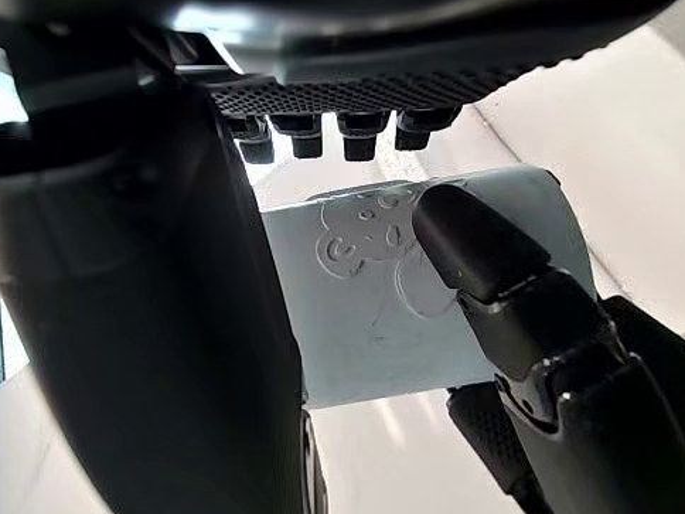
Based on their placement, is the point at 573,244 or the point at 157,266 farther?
the point at 573,244

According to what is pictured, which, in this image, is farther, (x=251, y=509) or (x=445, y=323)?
(x=445, y=323)

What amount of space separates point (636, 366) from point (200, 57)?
0.100 meters

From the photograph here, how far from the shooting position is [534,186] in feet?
0.404

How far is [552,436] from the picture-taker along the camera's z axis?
9.6 centimetres

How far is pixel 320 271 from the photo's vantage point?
0.121m

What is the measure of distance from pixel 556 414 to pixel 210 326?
0.076 m

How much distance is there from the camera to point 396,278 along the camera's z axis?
121 mm

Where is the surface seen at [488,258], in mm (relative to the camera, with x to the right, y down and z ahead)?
(34, 0, 100)

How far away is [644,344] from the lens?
0.113m

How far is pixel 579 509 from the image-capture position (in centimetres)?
9.8

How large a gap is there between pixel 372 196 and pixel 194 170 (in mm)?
76

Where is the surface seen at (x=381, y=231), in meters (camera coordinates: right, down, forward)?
(0.011, -0.007, 0.122)

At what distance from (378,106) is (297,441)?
0.221ft

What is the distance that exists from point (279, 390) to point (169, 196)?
0.038 m

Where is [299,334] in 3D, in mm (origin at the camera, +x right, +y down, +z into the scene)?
(-12, 22, 121)

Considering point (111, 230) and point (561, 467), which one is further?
point (561, 467)

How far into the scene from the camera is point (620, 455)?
0.294ft

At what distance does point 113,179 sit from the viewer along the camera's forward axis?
46 mm

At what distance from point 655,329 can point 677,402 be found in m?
0.022

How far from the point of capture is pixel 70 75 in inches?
1.87
